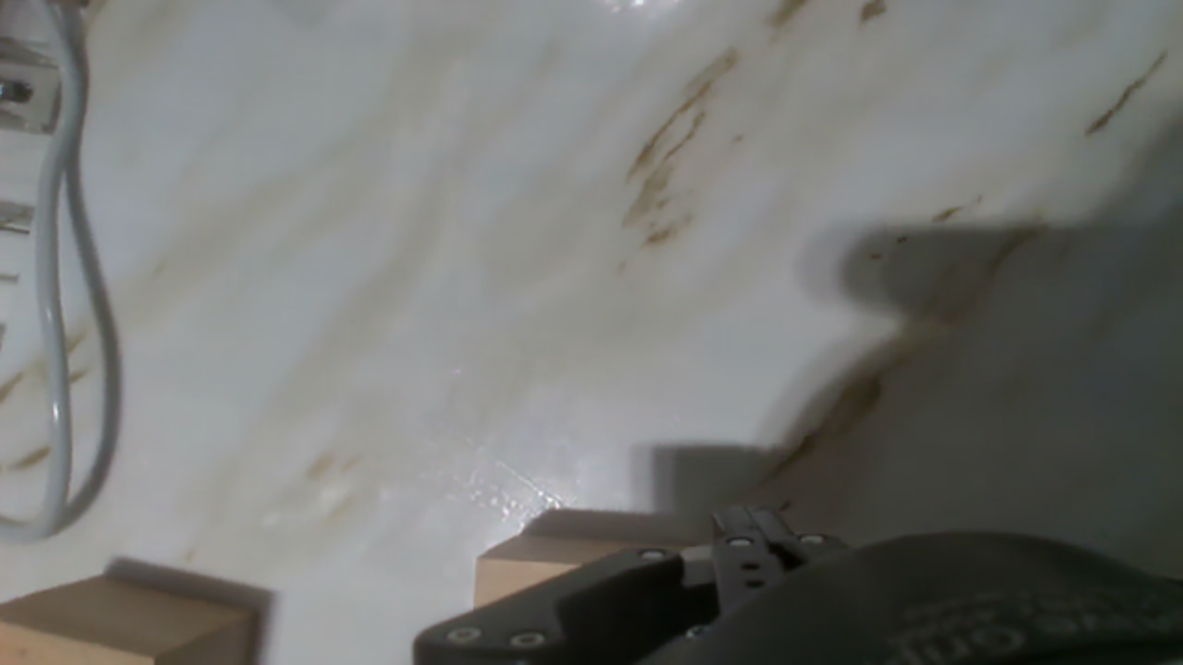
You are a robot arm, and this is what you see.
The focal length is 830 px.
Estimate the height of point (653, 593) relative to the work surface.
~15.1 cm
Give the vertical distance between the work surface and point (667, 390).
~0.0 cm
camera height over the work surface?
~28.4 cm
